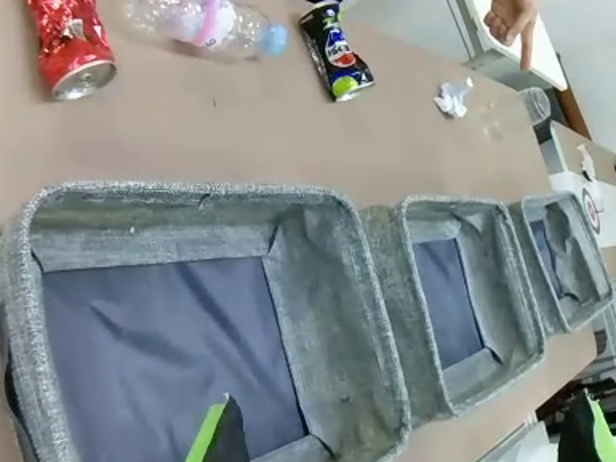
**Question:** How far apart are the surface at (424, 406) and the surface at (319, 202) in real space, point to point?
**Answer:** They're about 22.1 cm apart.

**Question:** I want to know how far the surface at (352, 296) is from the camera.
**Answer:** 48.2 cm or so.

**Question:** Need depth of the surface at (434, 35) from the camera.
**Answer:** Maybe 157.9 cm.

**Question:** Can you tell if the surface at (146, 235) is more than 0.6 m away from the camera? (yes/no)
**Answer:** No

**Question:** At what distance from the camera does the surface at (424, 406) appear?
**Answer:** It's roughly 52.5 cm from the lens.

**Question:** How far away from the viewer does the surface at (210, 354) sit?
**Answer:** Estimated at 43.5 cm.

